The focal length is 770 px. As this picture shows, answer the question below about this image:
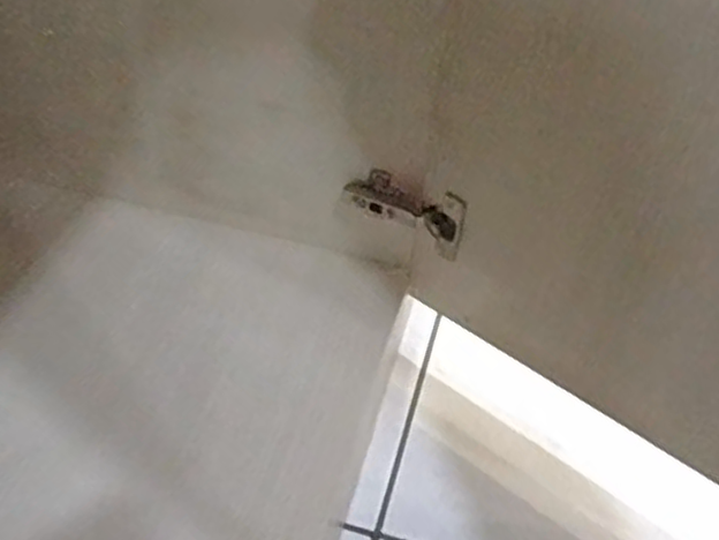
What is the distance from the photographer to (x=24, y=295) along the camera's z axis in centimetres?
64.7

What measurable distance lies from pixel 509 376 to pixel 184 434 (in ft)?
1.084

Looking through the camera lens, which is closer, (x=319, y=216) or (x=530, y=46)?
(x=530, y=46)

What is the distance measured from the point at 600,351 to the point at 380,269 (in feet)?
0.691

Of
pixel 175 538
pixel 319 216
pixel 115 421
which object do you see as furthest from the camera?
pixel 319 216

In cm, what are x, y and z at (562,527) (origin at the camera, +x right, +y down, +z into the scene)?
(16.7, 21.2, 63.3)

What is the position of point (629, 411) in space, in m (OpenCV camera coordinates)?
(0.212, 0.111, 0.605)

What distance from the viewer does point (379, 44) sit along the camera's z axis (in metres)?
0.564

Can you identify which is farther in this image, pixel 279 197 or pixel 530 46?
pixel 279 197

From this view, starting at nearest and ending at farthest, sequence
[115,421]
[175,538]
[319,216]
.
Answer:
[175,538] < [115,421] < [319,216]

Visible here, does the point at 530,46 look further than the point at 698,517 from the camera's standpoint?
No

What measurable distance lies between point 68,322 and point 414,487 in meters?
0.316

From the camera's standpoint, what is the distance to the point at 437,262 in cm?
66.2

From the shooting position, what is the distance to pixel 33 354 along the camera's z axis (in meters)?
0.601

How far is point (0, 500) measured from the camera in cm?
53.1

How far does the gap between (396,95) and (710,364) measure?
0.298 meters

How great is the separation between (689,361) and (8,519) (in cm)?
48.5

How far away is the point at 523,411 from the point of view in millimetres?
718

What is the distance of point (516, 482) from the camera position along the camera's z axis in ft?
2.169

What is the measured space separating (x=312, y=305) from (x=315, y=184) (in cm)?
10.7

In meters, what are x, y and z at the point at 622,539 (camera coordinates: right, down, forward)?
(0.215, 0.220, 0.629)

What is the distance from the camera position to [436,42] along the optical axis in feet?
1.784

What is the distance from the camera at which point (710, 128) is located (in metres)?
0.455
